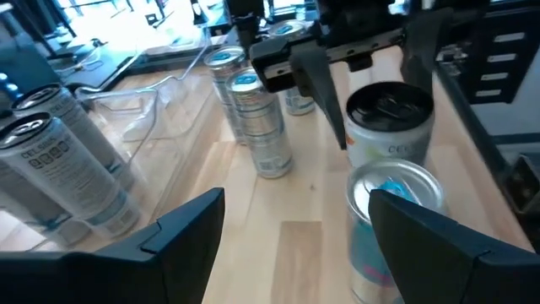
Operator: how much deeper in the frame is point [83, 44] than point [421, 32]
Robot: 148.5 in.
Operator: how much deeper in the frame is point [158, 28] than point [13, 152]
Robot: 140.7 in.
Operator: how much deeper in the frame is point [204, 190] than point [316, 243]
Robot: 3.4 in.
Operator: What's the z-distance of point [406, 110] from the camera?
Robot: Estimated at 7.1 in.
